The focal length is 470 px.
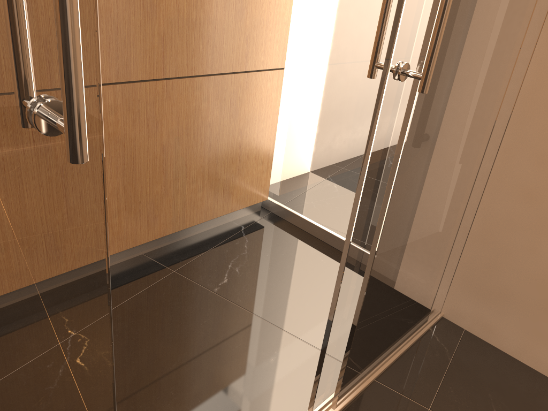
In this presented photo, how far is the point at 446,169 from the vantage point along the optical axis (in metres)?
1.60

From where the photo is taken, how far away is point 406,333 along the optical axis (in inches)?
80.5

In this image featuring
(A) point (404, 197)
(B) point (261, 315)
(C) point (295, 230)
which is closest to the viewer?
(A) point (404, 197)

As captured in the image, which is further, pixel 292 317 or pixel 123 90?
pixel 292 317

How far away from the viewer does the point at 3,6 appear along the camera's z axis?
510 mm

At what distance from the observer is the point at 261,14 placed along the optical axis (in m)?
2.39

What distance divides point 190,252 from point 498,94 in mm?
1680

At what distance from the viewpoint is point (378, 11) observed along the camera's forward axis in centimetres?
225

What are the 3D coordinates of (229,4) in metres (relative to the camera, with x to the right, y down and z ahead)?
(-0.21, -0.94, 2.22)

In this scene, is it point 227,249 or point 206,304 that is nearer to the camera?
point 206,304

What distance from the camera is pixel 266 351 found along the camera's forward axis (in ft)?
6.57

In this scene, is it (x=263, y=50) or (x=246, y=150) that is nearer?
(x=263, y=50)

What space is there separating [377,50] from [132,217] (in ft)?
4.99

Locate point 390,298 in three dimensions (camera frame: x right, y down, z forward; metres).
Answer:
(0.42, 0.34, 1.72)

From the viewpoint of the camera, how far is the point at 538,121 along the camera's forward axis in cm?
184

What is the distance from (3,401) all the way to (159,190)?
5.56ft

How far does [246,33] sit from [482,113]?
1.25 m

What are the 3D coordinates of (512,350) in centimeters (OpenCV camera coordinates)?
(108, 66, 215)

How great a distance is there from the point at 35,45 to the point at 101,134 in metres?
0.14

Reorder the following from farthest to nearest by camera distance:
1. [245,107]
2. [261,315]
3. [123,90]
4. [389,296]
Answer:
[245,107]
[261,315]
[123,90]
[389,296]

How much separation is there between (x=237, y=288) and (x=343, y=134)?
100cm

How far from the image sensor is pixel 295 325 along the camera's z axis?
7.11 ft

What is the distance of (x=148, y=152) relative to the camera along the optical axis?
2.22 m
